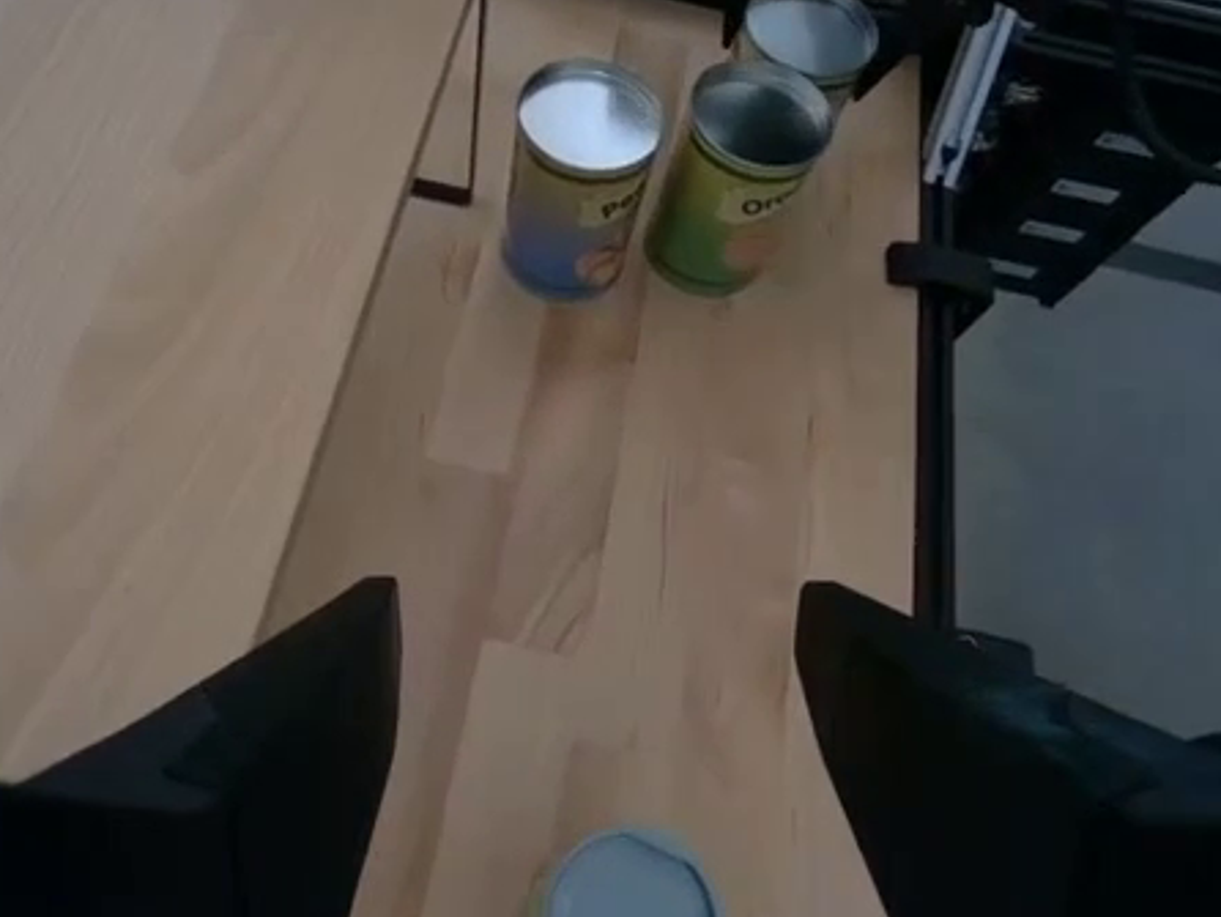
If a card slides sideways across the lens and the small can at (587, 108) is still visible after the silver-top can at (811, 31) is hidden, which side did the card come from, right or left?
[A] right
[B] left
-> A
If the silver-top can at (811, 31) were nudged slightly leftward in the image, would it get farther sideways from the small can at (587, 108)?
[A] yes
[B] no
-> B
